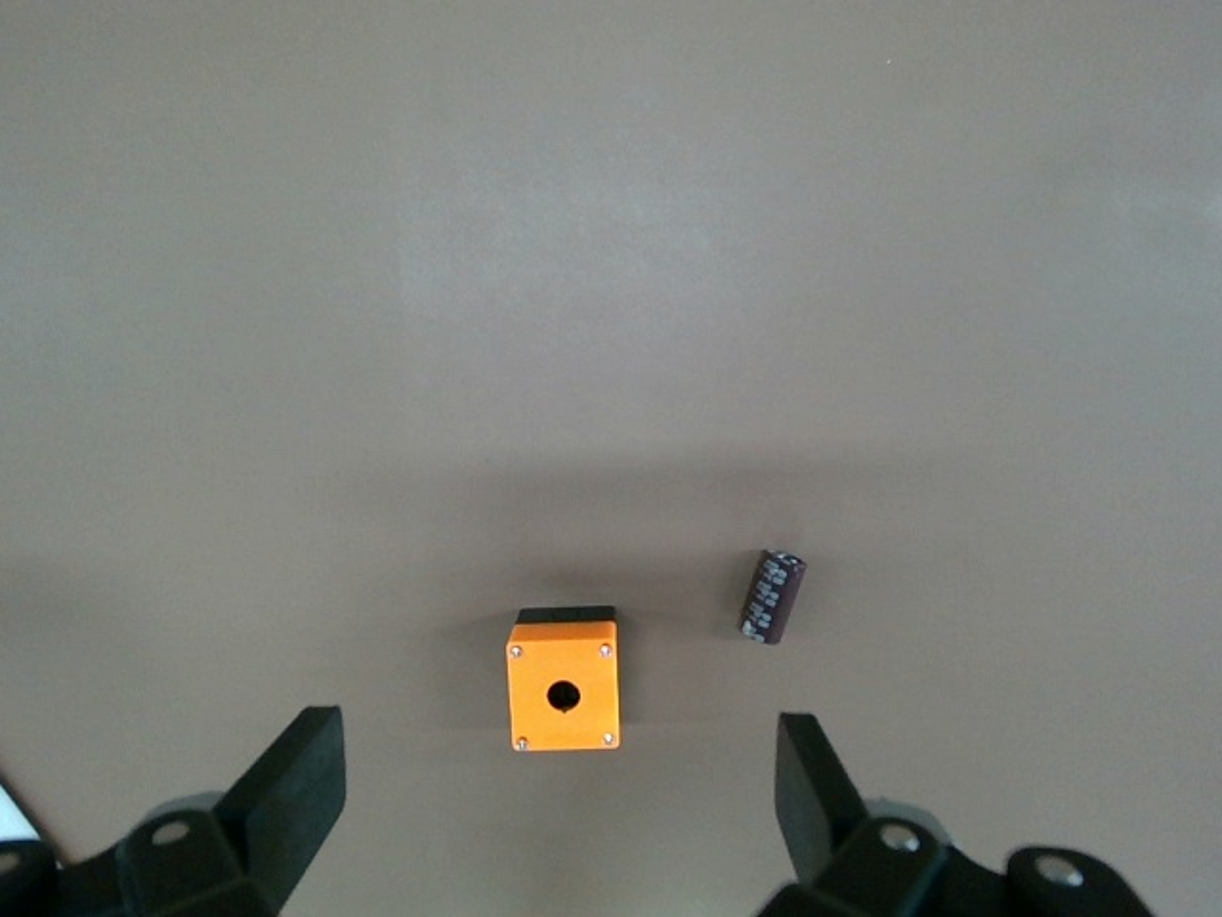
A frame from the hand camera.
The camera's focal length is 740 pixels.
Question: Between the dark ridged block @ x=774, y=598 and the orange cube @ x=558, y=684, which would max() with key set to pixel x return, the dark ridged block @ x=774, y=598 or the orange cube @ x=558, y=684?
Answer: The dark ridged block

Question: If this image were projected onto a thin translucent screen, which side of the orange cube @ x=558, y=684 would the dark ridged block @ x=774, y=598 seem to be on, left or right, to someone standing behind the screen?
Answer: Left

